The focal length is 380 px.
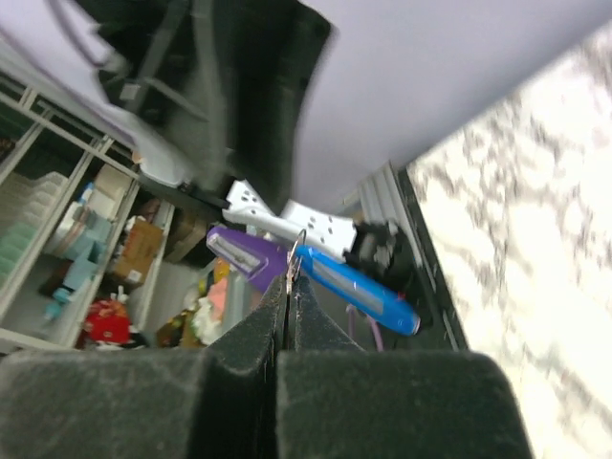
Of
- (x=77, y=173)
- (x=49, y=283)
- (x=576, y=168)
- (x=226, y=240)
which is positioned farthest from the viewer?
(x=77, y=173)

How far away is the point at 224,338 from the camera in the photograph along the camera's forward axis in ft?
0.274

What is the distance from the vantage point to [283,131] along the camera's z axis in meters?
0.193

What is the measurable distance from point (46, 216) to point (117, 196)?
0.460m

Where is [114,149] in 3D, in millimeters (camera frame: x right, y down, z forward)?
(-1278, -539, 2451)

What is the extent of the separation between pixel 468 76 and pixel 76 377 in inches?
31.11

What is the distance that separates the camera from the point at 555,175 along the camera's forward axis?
21.30 inches

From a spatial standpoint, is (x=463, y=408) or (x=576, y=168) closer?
(x=463, y=408)

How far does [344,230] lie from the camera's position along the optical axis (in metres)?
0.562

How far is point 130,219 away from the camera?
7.903 feet

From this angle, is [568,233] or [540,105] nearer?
[568,233]

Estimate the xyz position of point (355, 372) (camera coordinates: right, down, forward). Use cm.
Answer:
(0.4, 1.2, 3.2)

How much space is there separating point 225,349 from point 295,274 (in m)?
0.063

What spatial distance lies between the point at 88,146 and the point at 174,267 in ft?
3.459

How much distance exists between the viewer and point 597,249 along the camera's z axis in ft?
1.500

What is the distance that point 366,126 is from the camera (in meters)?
0.759

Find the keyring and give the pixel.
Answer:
(295, 251)

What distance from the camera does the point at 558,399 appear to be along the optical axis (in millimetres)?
414
